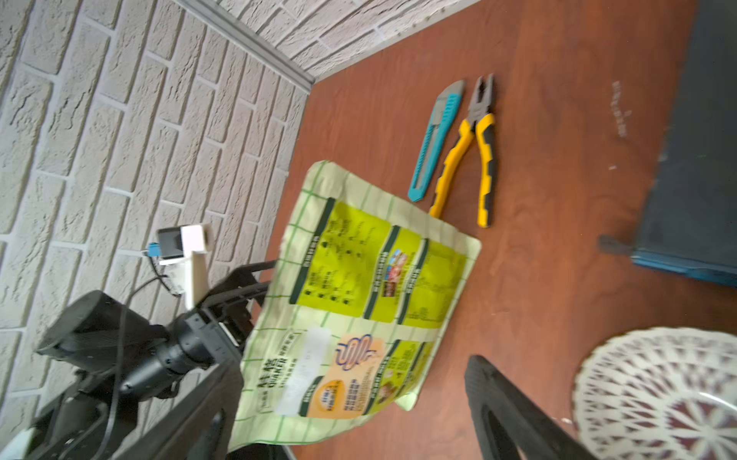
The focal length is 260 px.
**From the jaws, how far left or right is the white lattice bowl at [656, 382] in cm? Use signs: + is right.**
+20.6

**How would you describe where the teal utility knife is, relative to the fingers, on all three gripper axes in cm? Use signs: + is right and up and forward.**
+12.7, +7.4, +33.3

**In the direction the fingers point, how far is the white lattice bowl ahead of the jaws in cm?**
5.3

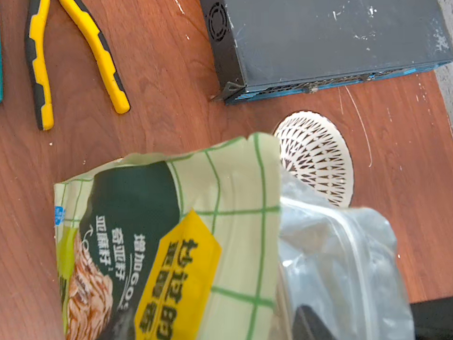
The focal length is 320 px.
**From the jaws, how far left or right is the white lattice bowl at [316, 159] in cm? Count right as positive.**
+11.5

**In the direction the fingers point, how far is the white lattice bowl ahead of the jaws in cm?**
25.5

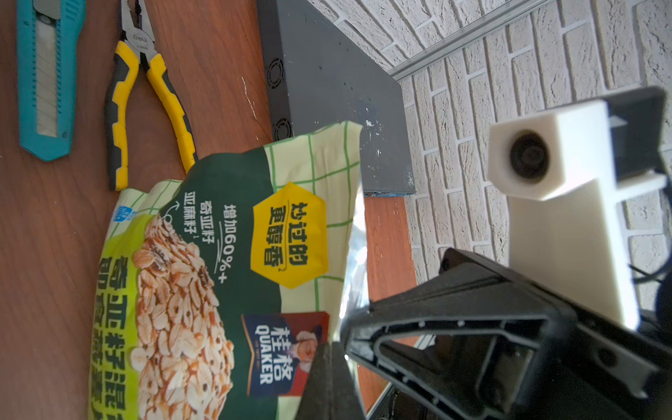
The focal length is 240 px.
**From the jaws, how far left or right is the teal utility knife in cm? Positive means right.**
-21.6

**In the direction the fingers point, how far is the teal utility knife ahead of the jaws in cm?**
16.4

